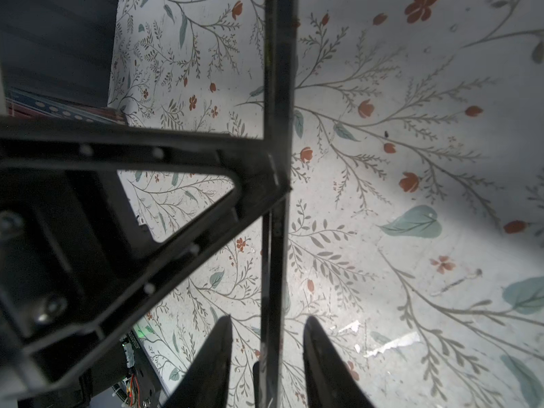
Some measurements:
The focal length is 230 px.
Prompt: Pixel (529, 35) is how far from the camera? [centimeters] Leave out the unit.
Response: 11.5

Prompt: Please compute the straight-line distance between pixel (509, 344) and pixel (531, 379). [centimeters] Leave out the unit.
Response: 1.6

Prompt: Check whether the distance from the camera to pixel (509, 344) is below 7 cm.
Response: no

